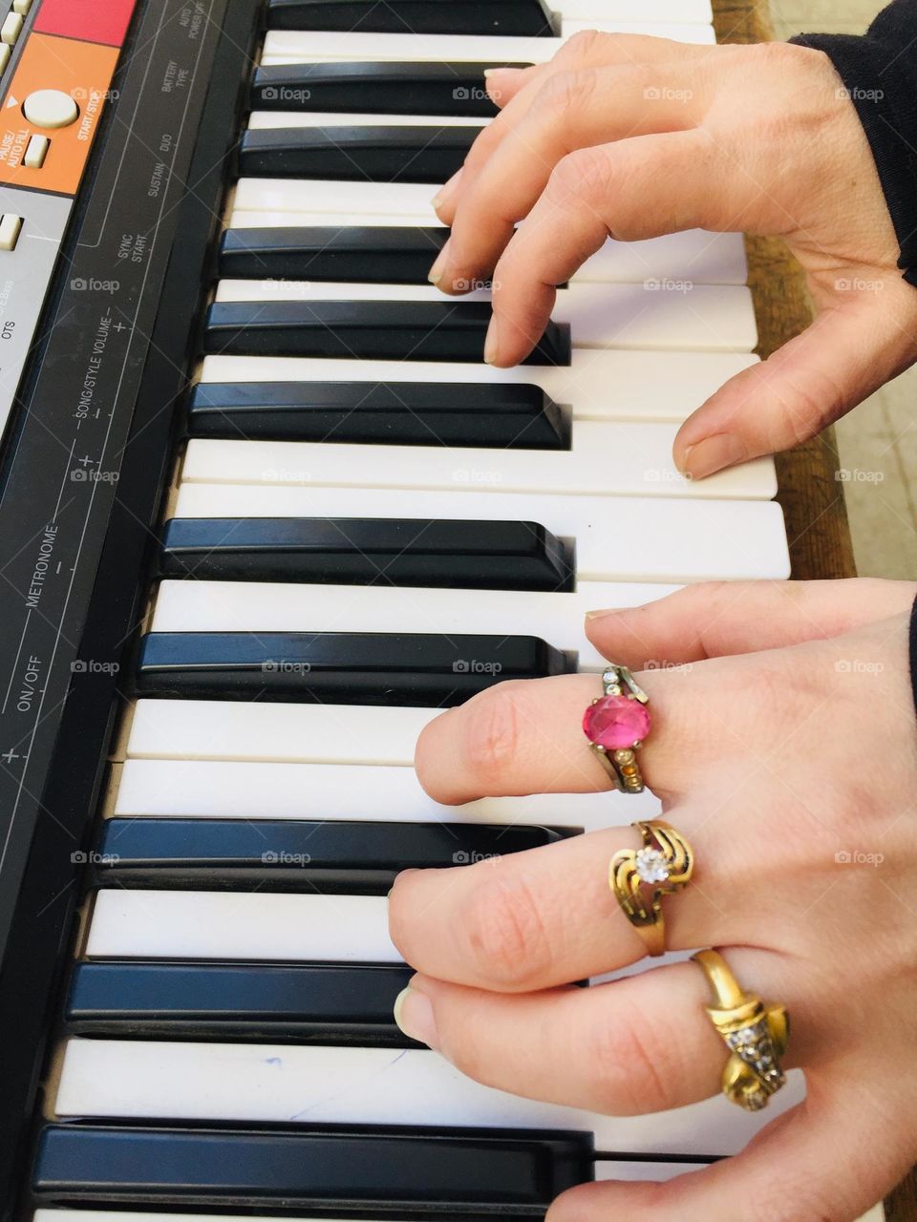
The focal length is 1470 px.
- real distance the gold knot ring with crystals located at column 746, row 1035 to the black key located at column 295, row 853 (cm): 8.5
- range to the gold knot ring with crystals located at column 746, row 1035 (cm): 21.9
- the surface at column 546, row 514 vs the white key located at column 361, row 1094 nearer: white key located at column 361, row 1094
